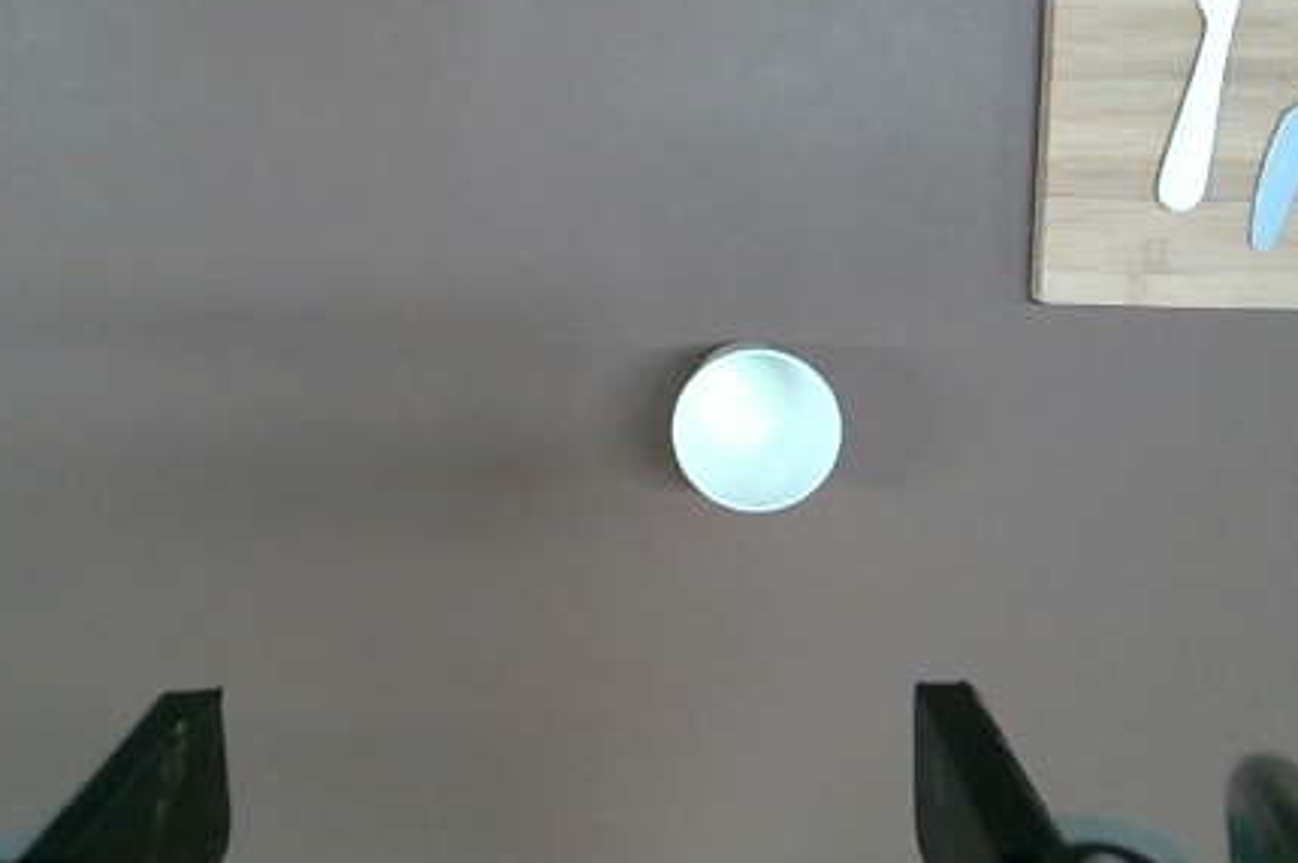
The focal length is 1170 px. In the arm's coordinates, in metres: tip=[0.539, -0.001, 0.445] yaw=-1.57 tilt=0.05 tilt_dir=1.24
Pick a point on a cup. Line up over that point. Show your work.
Cup: at (756, 417)
Where the gripper would land: (656, 307)
Error right in the image ≈ 0.050 m
Error up in the image ≈ -0.053 m
Image right, in the arm's axes = (cos(yaw), sin(yaw)) = (cos(-1.57), sin(-1.57)) = (0.001, -1.000)
Image up, in the arm's axes = (-sin(yaw), cos(yaw)) = (1.000, 0.001)
Move = error right × image right + error up × image up = 0.050 × (0.001, -1.000) + (-0.053) × (1.000, 0.001) = (-0.053, -0.050) m
Target = tip + move = (0.539, -0.001) + (-0.053, -0.050) = (0.486, -0.051) m
Distance to move = √((-0.053)² + (-0.050)²) = 0.073 m
Lined up to begin with (within 0.02 m)? 0.073 ≥ 0.02, so no
